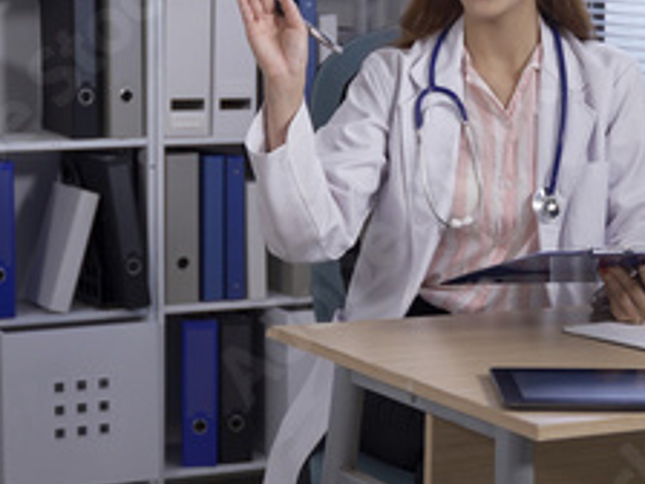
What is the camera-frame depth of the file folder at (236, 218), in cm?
380.9
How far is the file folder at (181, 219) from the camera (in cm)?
375.4
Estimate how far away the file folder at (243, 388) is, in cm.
385.4
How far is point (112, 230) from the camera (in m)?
3.71
